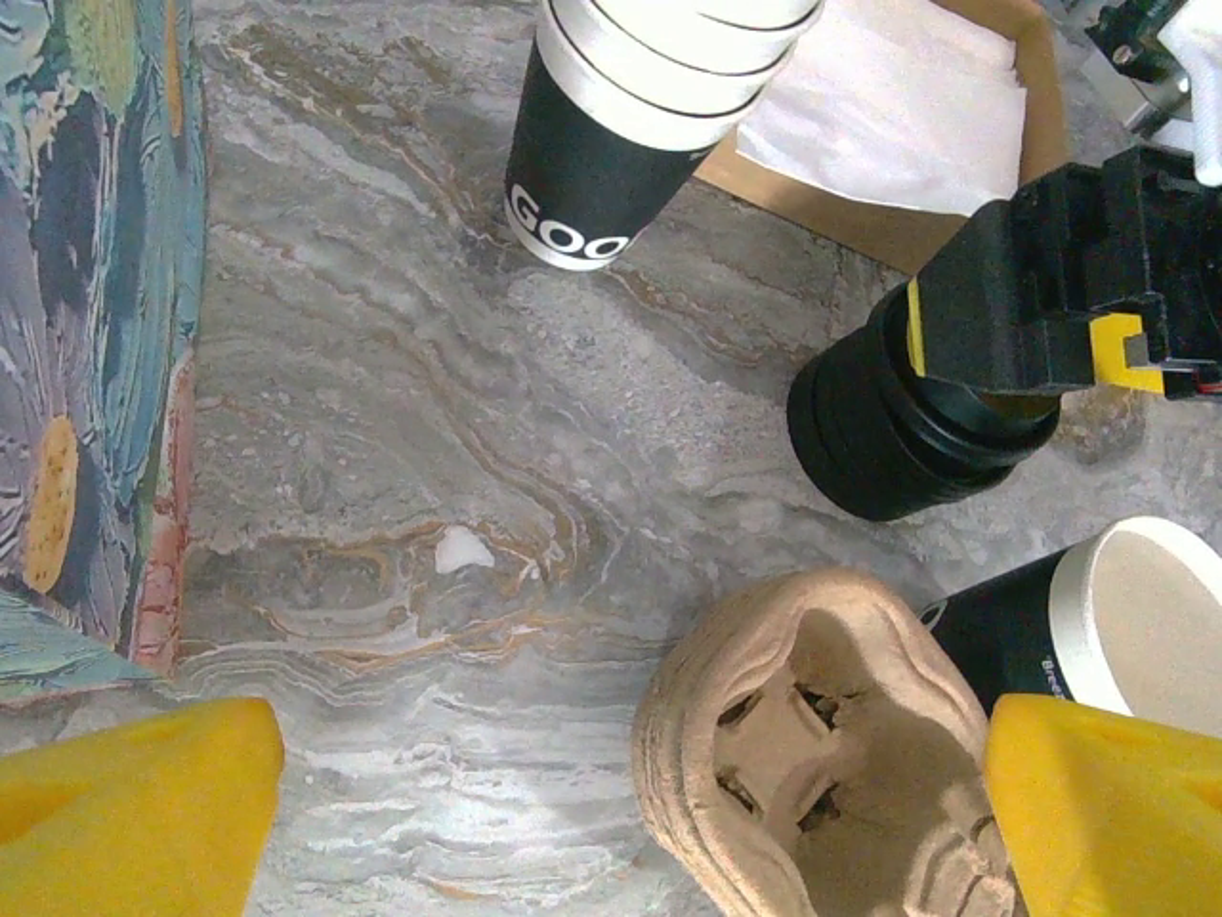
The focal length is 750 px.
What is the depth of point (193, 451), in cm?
25.7
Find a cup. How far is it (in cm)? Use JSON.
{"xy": [676, 86], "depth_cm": 23.5}
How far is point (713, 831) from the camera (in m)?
0.20
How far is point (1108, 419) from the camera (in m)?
0.45
